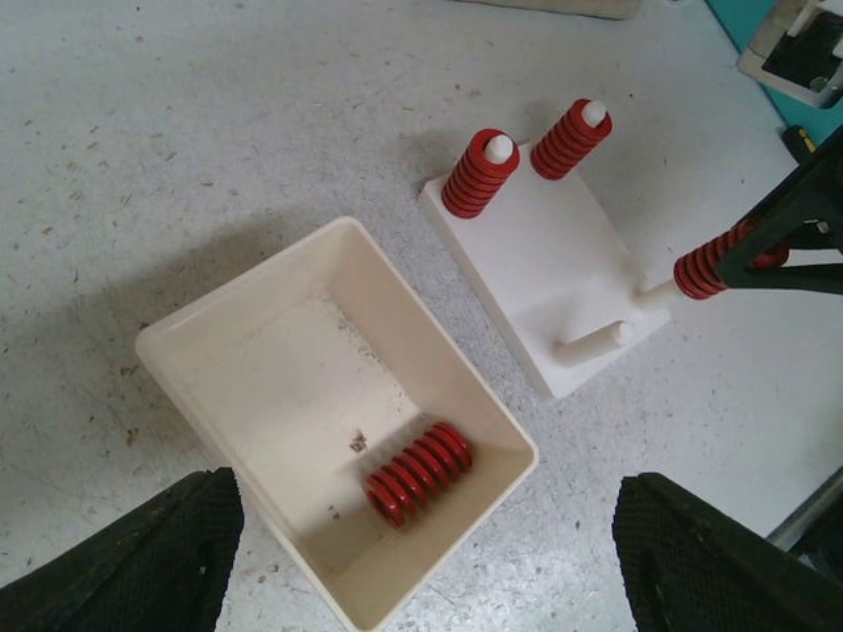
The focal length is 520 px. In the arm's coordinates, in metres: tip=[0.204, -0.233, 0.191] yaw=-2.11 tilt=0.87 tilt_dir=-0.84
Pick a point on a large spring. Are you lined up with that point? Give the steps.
Large spring: pixel (577, 132)
Going straight down, the gripper lands at: (313, 515)
Offset right in the image ≈ 0.136 m
Offset up in the image ≈ 0.226 m
Image right, in the arm's axes = (cos(yaw), sin(yaw)) = (cos(-2.11), sin(-2.11)) = (-0.513, -0.858)
Image up, in the arm's axes = (-sin(yaw), cos(yaw)) = (0.858, -0.513)
Move = offset right * image right + offset up * image up = 0.136 * (-0.513, -0.858) + 0.226 * (0.858, -0.513) = (0.124, -0.233) m
Target = tip + move = (0.204, -0.233) + (0.124, -0.233) = (0.328, -0.466) m
Length of the move = sqrt(0.124^2 + (-0.233)^2) = 0.264 m
Lined up (within 0.02 m)? 0.264 >= 0.02, so no
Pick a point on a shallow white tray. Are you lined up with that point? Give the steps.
Shallow white tray: pixel (318, 349)
Going straight down, the gripper lands at: (313, 515)
Offset right in the image ≈ -0.006 m
Offset up in the image ≈ 0.087 m
Image right, in the arm's axes = (cos(yaw), sin(yaw)) = (cos(-2.11), sin(-2.11)) = (-0.513, -0.858)
Image up, in the arm's axes = (-sin(yaw), cos(yaw)) = (0.858, -0.513)
Move = offset right * image right + offset up * image up = -0.006 * (-0.513, -0.858) + 0.087 * (0.858, -0.513) = (0.078, -0.039) m
Target = tip + move = (0.204, -0.233) + (0.078, -0.039) = (0.282, -0.272) m
Length of the move = sqrt(0.078^2 + (-0.039)^2) = 0.087 m
Lined up (within 0.02 m)? 0.087 >= 0.02, so no
